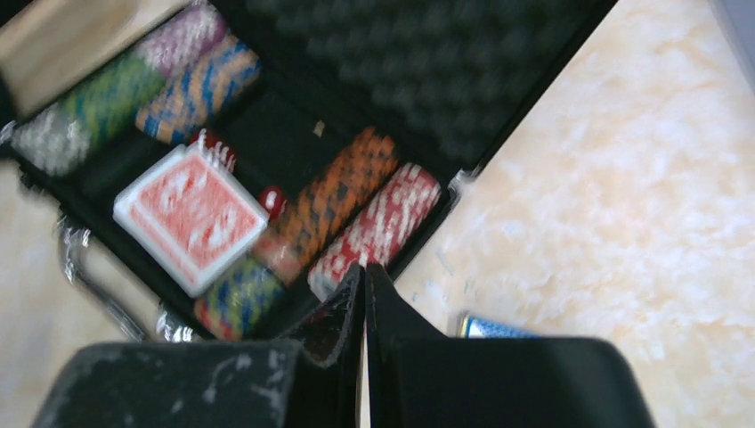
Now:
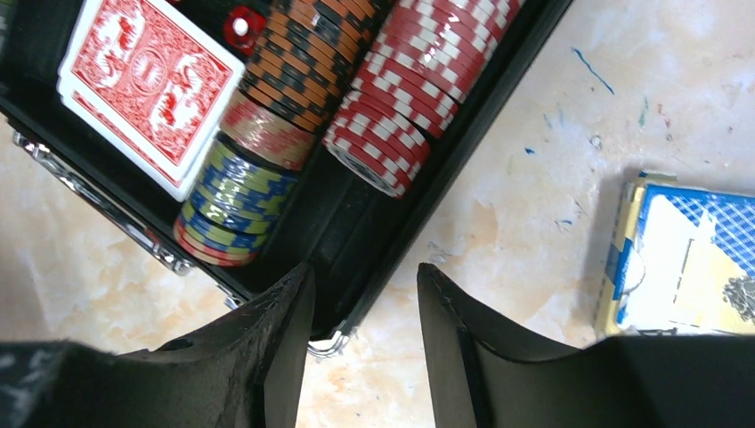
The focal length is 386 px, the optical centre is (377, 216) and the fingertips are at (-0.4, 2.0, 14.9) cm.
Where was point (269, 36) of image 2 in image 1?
[297, 211]
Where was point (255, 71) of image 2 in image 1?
[285, 228]
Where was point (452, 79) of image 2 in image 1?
[386, 253]
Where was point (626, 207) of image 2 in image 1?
[459, 331]
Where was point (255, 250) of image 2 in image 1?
[247, 333]
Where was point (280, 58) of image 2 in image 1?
[301, 224]
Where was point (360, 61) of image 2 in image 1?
[337, 235]
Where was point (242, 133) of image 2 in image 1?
[269, 258]
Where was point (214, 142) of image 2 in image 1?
[237, 260]
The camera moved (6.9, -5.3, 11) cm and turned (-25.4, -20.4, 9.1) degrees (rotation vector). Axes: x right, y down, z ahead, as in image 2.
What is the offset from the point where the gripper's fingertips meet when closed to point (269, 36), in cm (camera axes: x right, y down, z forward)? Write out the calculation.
Match in image 1: (297, 211)
Lens distortion: small
With the camera's turn undone = (297, 211) rotated by (25.4, 20.4, -9.1) degrees = (422, 30)
Disparity in x = 422 − 269 = 153 px
Pixels from centre = 422 − 377 = 45 px
Depth = (focal length × move right − pixels from centre × move ahead) / disparity = (386 × 6.9 − 45 × 11) / 153 = (2663.4 − 495) / 153 = 2168.4 / 153 = 14.2 cm
Right of the camera = (x − centre x) × depth / focal length = (269 − 377) × 14.2 / 386 = -4.0 cm
Down from the camera = (y − centre y) × depth / focal length = (36 − 216) × 14.2 / 386 = -6.6 cm
From the fingertips = (right, down, depth) − fingertips = (-4.0, -6.6, 14.2) − (-0.4, 2.0, 14.9) = (-3.6, -8.6, -0.7) cm
Is that point where the fingertips would close? no
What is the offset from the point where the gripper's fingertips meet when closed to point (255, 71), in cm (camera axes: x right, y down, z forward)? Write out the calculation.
Match in image 1: (285, 228)
Lens distortion: small
With the camera's turn undone = (285, 228) rotated by (25.4, 20.4, -9.1) degrees = (413, 52)
Disparity in x = 413 − 255 = 158 px
Pixels from centre = 413 − 377 = 36 px
Depth = (focal length × move right − pixels from centre × move ahead) / disparity = (386 × 6.9 − 36 × 11) / 158 = (2663.4 − 396) / 158 = 2267.4 / 158 = 14.4 cm
Right of the camera = (x − centre x) × depth / focal length = (255 − 377) × 14.4 / 386 = -4.6 cm
Down from the camera = (y − centre y) × depth / focal length = (71 − 216) × 14.4 / 386 = -5.4 cm
From the fingertips = (right, down, depth) − fingertips = (-4.6, -5.4, 14.4) − (-0.4, 2.0, 14.9) = (-4.2, -7.4, -0.5) cm
Is that point where the fingertips would close? no
